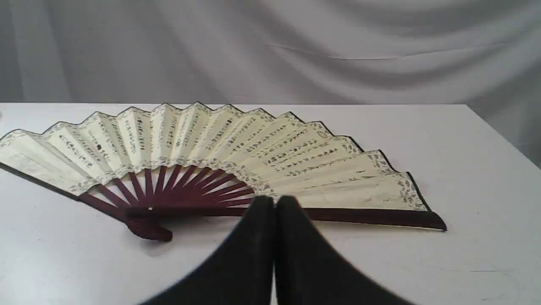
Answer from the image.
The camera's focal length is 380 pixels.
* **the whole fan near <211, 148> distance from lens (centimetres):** 54.6
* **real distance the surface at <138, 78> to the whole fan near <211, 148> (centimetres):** 102.5
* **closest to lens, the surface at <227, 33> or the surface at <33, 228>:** surface at <33, 228>
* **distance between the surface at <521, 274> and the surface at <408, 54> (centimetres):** 117.0
